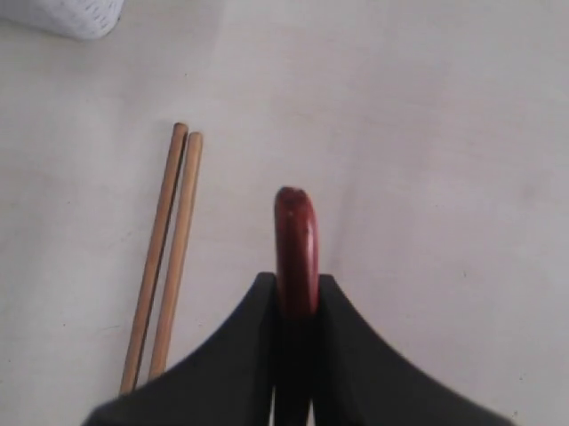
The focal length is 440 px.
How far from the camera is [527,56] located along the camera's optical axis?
9.99 inches

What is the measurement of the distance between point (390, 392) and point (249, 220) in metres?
0.175

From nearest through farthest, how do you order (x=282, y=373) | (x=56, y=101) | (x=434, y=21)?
(x=282, y=373) → (x=56, y=101) → (x=434, y=21)

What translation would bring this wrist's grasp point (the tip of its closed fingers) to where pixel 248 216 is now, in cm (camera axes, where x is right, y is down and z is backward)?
(-2.1, -2.2, -11.4)

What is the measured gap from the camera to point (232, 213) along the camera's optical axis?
0.233 meters

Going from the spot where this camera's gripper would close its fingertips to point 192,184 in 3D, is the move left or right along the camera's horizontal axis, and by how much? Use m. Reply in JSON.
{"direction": "left", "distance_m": 0.049}

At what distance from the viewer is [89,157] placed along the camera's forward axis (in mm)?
220

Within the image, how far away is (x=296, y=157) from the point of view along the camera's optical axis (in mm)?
236

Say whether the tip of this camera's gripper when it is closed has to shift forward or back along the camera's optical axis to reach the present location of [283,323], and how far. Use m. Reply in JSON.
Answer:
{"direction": "back", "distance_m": 0.029}

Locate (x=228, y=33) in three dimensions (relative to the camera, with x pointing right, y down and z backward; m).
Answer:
(-0.028, -0.083, -0.226)

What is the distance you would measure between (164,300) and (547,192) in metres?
0.227

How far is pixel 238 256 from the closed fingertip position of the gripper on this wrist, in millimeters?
117

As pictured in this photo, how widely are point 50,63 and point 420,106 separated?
0.632 feet

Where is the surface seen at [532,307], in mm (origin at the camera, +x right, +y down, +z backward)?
(148, 67, -264)

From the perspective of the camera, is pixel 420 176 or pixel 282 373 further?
pixel 420 176

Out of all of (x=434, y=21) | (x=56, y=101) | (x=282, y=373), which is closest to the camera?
(x=282, y=373)

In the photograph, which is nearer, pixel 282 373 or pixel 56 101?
pixel 282 373

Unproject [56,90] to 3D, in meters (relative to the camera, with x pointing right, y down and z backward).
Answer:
(-0.111, -0.051, -0.216)

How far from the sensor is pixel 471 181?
253 mm

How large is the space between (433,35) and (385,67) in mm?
33

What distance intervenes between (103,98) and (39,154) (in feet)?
0.135

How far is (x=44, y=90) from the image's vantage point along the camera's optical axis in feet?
0.704

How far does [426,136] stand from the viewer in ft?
0.811

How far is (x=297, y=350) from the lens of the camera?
89mm

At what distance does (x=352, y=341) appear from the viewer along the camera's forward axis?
0.269 feet

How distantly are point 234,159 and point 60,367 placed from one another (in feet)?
0.453
